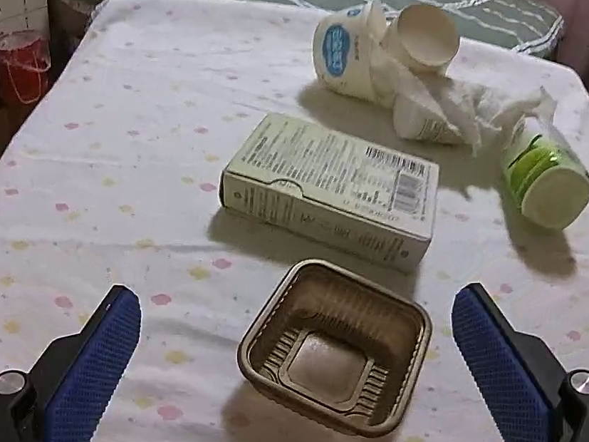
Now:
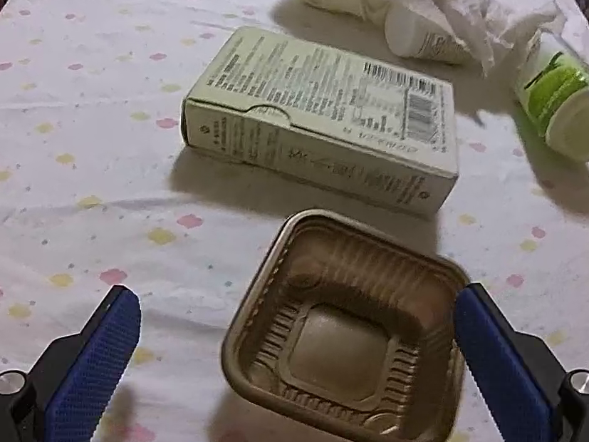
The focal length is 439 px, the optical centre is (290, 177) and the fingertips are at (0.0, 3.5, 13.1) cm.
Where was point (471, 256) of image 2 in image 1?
[443, 303]
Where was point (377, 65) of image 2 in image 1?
[377, 149]
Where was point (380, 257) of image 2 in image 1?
[364, 299]
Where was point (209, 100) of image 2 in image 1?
[242, 173]
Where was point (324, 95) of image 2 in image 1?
[331, 173]
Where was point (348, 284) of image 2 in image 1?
[338, 318]
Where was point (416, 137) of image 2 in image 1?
[400, 208]
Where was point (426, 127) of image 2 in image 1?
[411, 201]
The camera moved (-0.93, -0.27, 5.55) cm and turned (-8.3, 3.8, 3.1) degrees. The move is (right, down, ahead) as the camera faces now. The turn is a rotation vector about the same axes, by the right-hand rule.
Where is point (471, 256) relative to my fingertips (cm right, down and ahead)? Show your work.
Same point in image 1: (443, 303)
Lens distortion: significant, but it mostly cancels in the depth
Without the rotation = (443, 303) rotated by (8.3, -3.8, -3.1) degrees = (412, 227)
Shift in x = 412 - 471 = -59 px
Pixels from centre = 412 - 290 = 122 px
Depth = (focal length × move right - pixels from centre × move ahead) / shift = (439 × (-0.93) - 122 × 5.55) / (-59) = (-408.27 - 677.1) / (-59) = -1085.37 / (-59) = 18.4 cm
Right of the camera ≈ 8.2 cm
Down from the camera ≈ 3.5 cm
From the fingertips = (right, down, depth) - fingertips = (8.2, 3.5, 18.4) - (0.0, 3.5, 13.1) = (8.2, 0.0, 5.3) cm
Would the fingertips close on that exact spot? no
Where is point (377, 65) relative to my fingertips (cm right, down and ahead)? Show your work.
Same point in image 1: (377, 149)
Lens distortion: small
Without the rotation = (377, 149) rotated by (8.3, -3.8, -3.1) degrees = (345, 81)
Shift in x = 345 - 377 = -32 px
Pixels from centre = 345 - 290 = 55 px
Depth = (focal length × move right - pixels from centre × move ahead) / shift = (439 × (-0.93) - 55 × 5.55) / (-32) = (-408.27 - 305.25) / (-32) = -713.52 / (-32) = 22.3 cm
Right of the camera ≈ 4.6 cm
Down from the camera ≈ -5.9 cm
From the fingertips = (right, down, depth) - fingertips = (4.6, -5.9, 22.3) - (0.0, 3.5, 13.1) = (4.6, -9.4, 9.2) cm
Would the fingertips close on that exact spot? no
